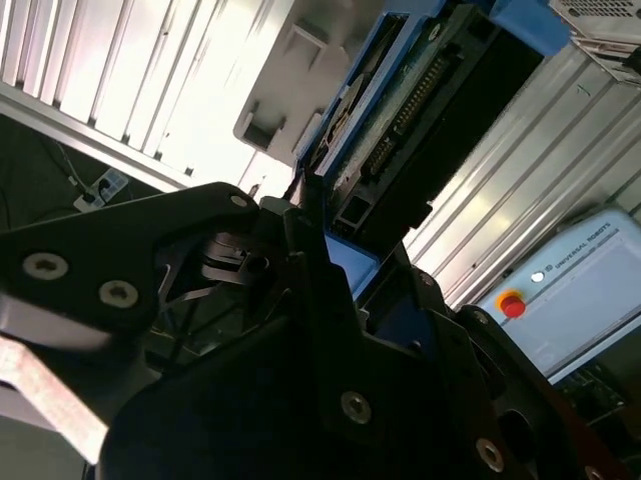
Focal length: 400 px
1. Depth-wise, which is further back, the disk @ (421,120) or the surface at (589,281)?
The surface at (589,281), I'd say.
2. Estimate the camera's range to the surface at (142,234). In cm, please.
Maybe 8.5 centimetres.
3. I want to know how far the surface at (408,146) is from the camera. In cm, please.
Around 12.1 centimetres.
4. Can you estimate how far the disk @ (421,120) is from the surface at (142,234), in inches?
~3.3 inches
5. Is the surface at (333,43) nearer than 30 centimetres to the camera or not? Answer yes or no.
no
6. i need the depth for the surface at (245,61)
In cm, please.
The surface at (245,61) sits about 42.0 centimetres away.
